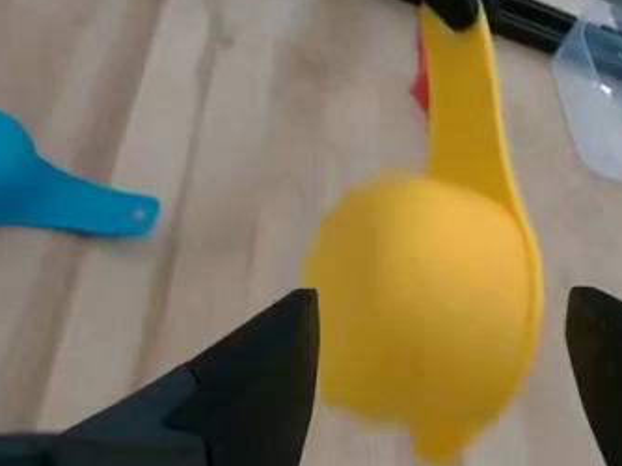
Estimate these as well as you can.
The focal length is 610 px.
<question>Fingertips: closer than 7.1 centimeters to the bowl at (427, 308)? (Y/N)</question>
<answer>Y</answer>
